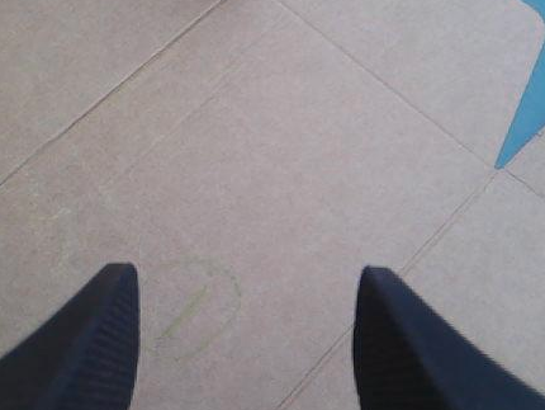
1. In three-dimensional space, how far apart are the spot at pixel column 214, row 161 and the point at column 415, row 248?
112mm
2. So how far away from us is the point at column 415, row 248 in this picture?
319mm
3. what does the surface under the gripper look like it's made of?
It looks like stone or ceramic tile, with thin seams between the pieces.
4. Estimate the distance from the camera to the point at column 226, row 99.
349mm
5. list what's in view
two dark gripper fingers, tiled surface with seams, faint curved mark, flat pointed piece at the right edge
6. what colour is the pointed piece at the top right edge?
blue
7. Range to the spot at pixel column 214, row 161?
334mm
